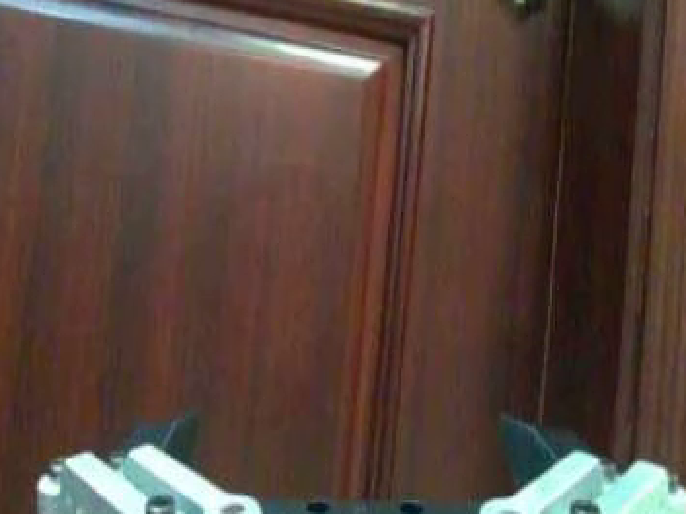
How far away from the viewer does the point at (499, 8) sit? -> Roughly 50.5 cm.
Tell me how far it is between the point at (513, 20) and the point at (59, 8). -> Straight line: 35.1 cm.
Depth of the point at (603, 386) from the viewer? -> 43.0 cm, roughly.
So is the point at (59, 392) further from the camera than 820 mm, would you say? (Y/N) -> N
